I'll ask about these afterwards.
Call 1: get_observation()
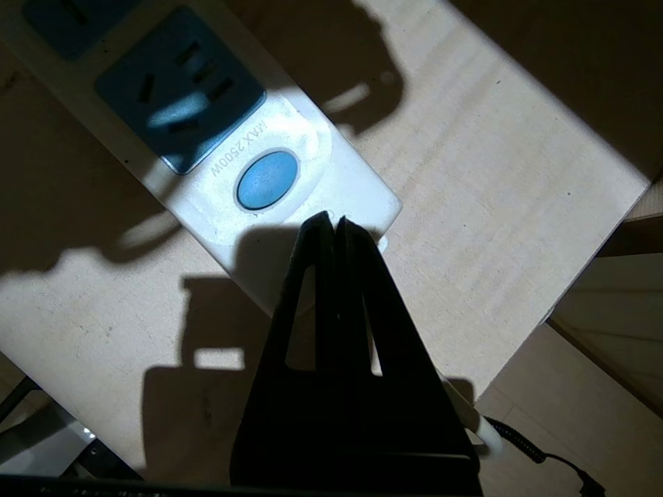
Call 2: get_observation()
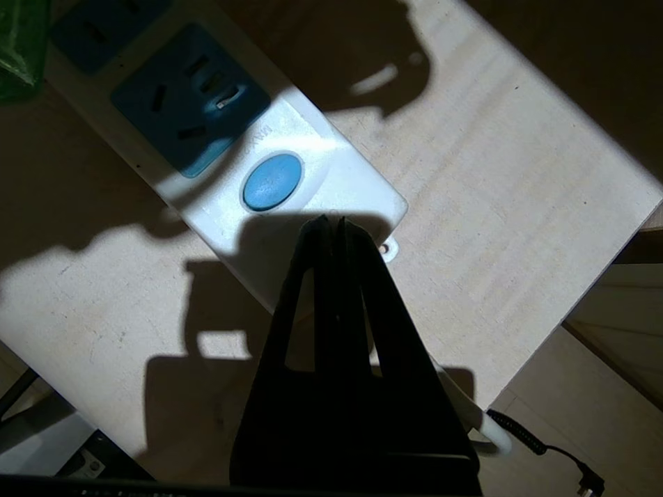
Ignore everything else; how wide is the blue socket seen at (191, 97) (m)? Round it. 0.04
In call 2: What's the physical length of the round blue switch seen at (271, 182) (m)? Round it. 0.02
